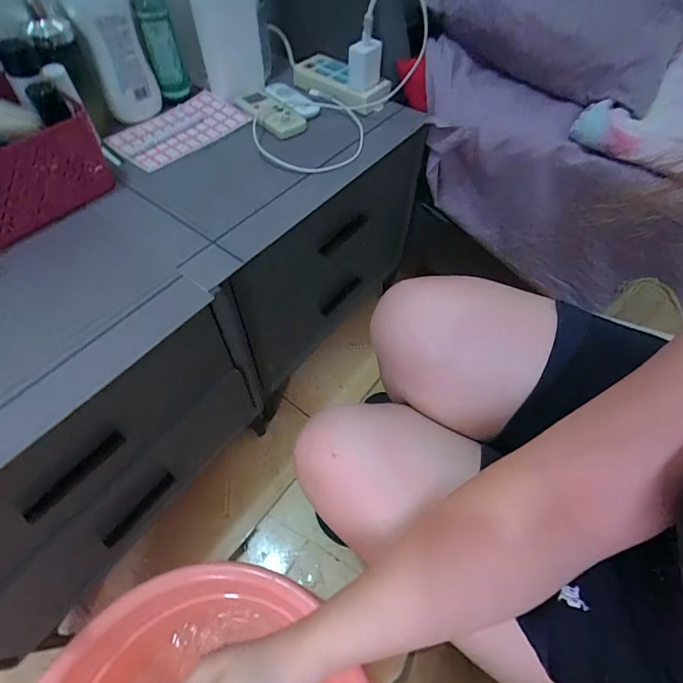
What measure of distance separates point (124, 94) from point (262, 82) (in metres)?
0.22

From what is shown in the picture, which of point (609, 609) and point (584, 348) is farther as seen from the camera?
point (584, 348)

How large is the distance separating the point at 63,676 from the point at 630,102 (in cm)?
114.9

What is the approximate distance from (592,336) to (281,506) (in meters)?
0.60

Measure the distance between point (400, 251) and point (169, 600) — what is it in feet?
2.28

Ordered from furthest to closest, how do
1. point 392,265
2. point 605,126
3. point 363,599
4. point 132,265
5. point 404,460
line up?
point 392,265, point 605,126, point 132,265, point 404,460, point 363,599

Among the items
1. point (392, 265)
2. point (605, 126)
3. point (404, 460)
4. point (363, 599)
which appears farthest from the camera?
point (392, 265)

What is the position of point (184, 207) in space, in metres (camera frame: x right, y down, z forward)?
(-0.204, -0.174, 0.514)

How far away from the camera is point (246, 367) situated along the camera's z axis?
1.986 ft

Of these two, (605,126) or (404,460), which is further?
(605,126)

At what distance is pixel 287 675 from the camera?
0.903ft

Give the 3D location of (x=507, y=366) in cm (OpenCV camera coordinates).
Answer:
(14.7, 2.2, 35.0)

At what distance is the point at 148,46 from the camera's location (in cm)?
57.8

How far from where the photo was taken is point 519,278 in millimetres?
780

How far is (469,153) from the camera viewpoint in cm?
68.4

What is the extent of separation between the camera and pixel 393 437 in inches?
14.83

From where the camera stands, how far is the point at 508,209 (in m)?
0.70

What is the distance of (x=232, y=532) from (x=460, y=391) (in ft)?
1.93

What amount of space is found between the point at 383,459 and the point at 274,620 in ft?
1.53

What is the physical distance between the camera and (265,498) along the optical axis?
0.78m

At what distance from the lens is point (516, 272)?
2.551 ft

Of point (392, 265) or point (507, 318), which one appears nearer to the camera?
point (507, 318)

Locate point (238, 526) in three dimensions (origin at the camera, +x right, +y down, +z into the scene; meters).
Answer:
(-0.194, 0.350, 0.750)
